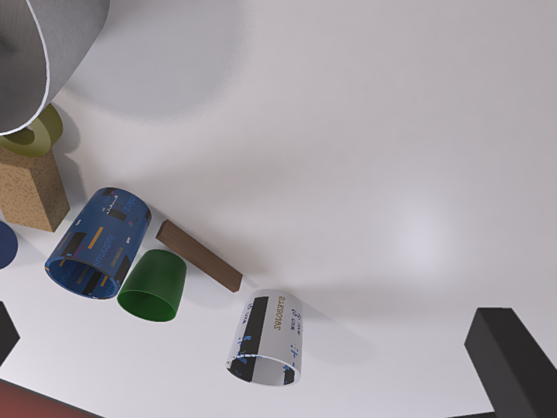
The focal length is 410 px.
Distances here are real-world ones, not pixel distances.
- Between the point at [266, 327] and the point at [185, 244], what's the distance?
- approx. 0.118 m
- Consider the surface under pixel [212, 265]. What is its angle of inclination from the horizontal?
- approx. 89 degrees
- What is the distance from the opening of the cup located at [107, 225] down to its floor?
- approx. 0.078 m
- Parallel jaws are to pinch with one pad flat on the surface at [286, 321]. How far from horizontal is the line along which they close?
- approx. 5 degrees
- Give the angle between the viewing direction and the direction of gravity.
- approx. 47 degrees
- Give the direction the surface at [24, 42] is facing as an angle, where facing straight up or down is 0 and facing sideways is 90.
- approx. 0 degrees
